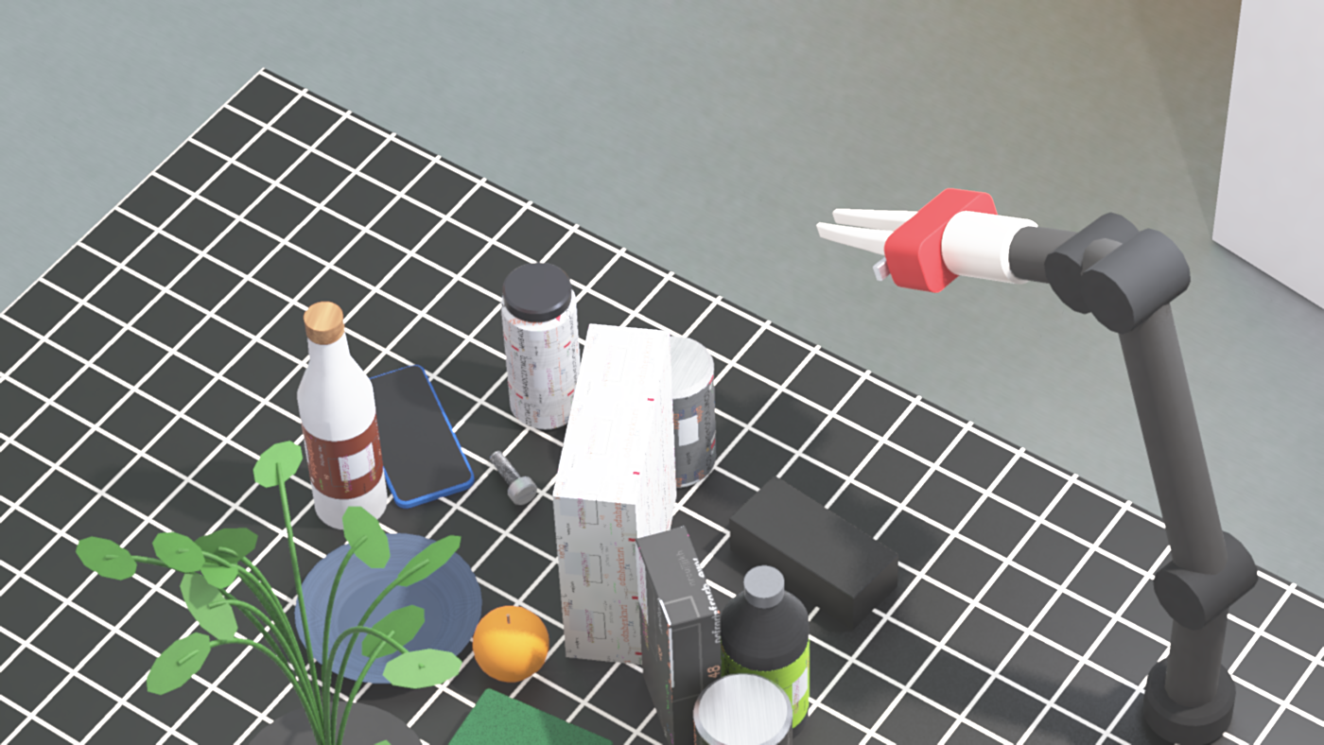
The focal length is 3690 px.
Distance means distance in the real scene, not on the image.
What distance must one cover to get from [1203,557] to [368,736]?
2.066 ft

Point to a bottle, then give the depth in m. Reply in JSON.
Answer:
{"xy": [339, 423], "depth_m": 2.920}

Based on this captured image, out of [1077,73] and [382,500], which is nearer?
[382,500]

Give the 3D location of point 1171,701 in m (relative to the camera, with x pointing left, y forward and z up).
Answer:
(-0.393, 2.847, -0.253)

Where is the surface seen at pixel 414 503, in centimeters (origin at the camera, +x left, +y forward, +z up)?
(20.3, 303.3, -10.8)

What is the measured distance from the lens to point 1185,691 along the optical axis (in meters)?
2.83

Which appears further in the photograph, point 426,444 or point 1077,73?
point 1077,73

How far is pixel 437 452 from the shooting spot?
3063mm

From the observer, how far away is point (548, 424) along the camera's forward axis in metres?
3.08

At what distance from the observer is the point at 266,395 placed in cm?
312.0

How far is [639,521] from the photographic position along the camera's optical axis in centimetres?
280.4

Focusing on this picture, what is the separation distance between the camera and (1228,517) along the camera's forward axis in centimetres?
405.8

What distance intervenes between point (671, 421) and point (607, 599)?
17.1 cm

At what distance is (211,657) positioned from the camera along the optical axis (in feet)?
9.66

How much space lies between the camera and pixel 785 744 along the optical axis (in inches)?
108.67

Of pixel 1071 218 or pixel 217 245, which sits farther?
pixel 1071 218

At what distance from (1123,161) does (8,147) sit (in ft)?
4.42

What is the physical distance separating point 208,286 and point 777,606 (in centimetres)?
69.0
